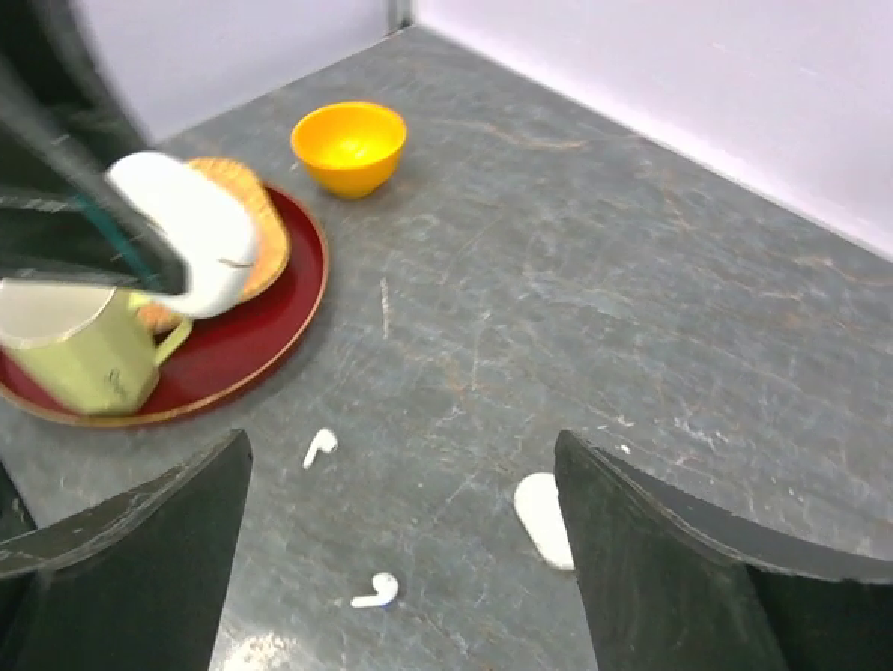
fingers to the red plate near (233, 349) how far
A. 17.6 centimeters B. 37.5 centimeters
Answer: B. 37.5 centimeters
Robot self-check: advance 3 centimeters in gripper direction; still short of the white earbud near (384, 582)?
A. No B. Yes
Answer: B. Yes
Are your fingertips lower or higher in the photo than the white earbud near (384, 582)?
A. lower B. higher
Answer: B. higher
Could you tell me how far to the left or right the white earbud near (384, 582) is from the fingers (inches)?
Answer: 0.5 inches to the left
